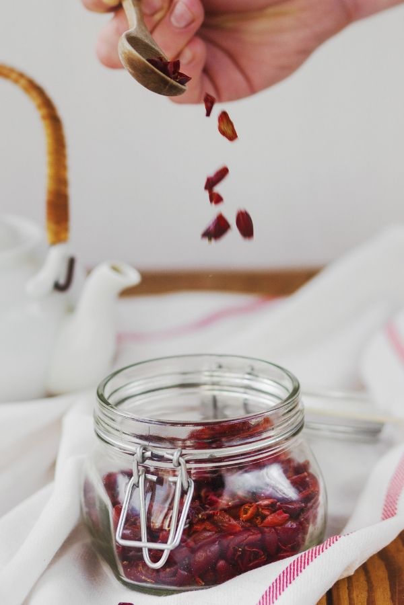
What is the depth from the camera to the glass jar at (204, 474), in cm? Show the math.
Edges: (83, 481), (324, 481)
Actual span across the line of sight ≈ 10.1 cm
Span in pixels = 324 - 83 = 241 px
Focal length ≈ 1400 px
Depth = focal length × actual span / span in pixels = 1400 × 10.1 / 241 = 58.7 cm
